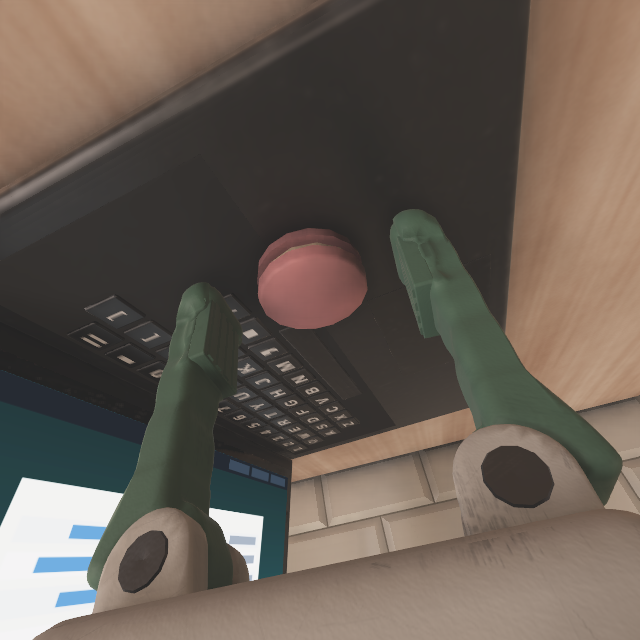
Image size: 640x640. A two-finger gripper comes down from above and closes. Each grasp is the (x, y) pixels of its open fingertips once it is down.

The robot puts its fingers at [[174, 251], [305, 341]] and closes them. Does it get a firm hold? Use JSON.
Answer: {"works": false, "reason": "slips"}

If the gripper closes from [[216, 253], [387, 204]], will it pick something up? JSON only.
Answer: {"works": false, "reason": "slips"}

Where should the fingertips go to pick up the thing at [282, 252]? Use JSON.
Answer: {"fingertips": [[231, 286], [385, 255]]}

